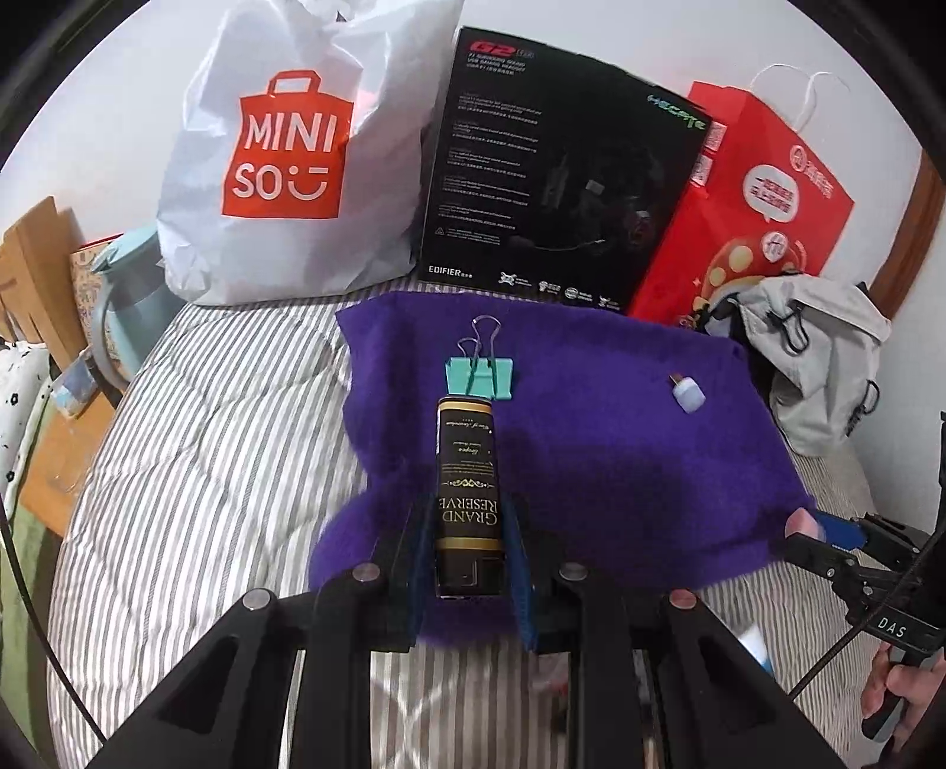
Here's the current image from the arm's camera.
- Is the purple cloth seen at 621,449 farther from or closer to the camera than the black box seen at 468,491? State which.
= farther
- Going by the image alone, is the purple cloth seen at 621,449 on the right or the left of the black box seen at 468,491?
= right
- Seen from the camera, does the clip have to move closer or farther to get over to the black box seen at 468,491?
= closer
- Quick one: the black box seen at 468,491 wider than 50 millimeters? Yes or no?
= no
